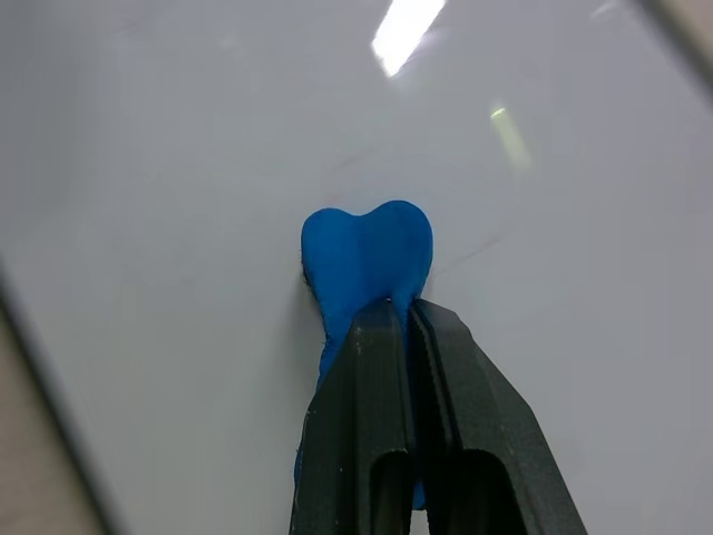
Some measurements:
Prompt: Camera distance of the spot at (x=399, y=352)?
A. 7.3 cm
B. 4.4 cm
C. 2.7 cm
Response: A. 7.3 cm

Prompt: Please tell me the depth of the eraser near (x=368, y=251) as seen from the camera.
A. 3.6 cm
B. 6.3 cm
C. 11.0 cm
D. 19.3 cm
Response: C. 11.0 cm

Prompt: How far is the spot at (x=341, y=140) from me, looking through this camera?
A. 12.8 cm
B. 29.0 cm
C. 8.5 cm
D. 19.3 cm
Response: A. 12.8 cm

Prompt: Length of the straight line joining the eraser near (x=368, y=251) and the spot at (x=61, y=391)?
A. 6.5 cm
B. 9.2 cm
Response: B. 9.2 cm

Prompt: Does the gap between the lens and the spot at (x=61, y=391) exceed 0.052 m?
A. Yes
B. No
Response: A. Yes

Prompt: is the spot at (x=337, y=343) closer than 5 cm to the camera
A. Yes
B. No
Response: B. No

